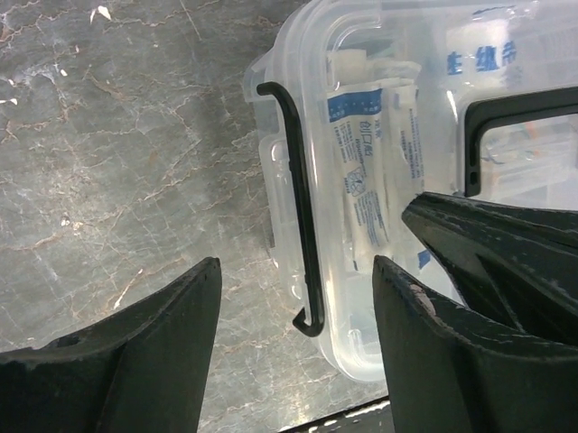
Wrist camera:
1. From the viewpoint of this shot, is the black side clip at column 300, row 207 under 72 mm away?
no
2. Which is at a greater distance from the camera, the black handle at column 535, row 105 or point column 278, row 198?
point column 278, row 198
3. For this image, determine the depth of point column 443, row 253. Give it in mm.
143
4. What's the range from the camera to point column 471, row 73, in mm?
155
5. Does the gap between the lens and point column 118, row 170 exceed 100 mm?
yes
6. From where this photo was taken, how far away is point column 244, row 132, in mm?
265
